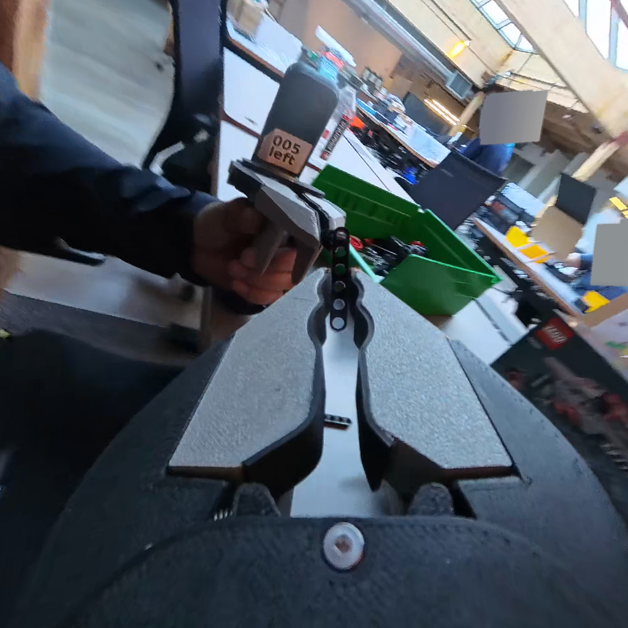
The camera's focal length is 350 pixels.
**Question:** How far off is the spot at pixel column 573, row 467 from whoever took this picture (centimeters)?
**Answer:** 6.1 cm from the camera.

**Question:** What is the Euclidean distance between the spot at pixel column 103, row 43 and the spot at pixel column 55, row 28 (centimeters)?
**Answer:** Just about 48.0 cm.

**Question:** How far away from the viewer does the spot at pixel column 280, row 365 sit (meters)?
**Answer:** 0.088 m, roughly.

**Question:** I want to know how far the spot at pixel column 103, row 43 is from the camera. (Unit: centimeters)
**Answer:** The depth is 341.4 cm.

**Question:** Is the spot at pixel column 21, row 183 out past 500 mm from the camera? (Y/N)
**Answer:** N

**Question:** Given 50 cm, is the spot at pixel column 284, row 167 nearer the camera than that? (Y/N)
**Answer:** Y

